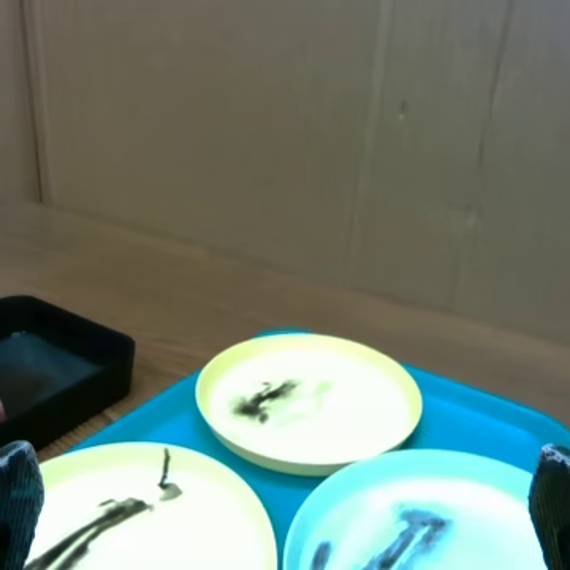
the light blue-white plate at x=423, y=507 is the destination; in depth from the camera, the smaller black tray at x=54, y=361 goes closer
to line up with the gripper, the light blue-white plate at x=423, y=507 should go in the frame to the left.
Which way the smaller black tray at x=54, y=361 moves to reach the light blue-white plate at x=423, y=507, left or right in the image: right.
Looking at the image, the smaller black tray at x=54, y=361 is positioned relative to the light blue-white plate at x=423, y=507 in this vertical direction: up.
